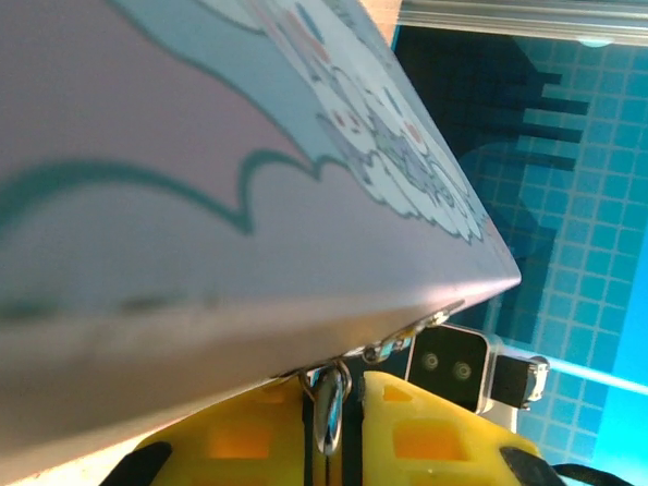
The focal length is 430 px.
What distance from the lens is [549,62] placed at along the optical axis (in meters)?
0.64

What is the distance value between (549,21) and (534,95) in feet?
0.36

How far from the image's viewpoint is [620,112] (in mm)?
613

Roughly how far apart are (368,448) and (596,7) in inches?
29.85

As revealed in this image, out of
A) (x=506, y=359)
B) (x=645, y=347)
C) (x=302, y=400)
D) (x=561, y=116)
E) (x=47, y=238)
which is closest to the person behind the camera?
(x=47, y=238)

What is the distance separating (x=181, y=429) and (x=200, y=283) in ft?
0.14

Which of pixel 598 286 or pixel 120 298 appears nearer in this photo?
pixel 120 298

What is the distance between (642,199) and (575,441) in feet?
1.18

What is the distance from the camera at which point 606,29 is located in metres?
0.61

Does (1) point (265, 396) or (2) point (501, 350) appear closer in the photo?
(1) point (265, 396)

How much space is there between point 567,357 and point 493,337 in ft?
1.58

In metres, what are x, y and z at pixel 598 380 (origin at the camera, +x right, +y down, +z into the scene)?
(0.392, 0.197, 0.596)

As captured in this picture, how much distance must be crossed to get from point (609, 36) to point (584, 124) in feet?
0.43

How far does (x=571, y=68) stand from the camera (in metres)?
0.64

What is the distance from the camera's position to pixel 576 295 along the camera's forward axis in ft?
2.01

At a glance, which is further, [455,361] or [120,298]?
[455,361]

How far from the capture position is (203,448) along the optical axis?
0.06 meters

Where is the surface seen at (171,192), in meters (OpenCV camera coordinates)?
(-0.013, -0.004, 0.037)

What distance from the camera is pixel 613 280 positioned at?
60.0 cm

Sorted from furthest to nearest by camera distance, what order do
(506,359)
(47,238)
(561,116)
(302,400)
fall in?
1. (561,116)
2. (506,359)
3. (302,400)
4. (47,238)

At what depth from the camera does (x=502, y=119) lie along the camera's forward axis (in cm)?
65.8

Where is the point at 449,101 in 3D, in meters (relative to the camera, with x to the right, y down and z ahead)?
(0.203, -0.229, 0.682)

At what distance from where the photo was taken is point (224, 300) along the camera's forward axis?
0.122 feet
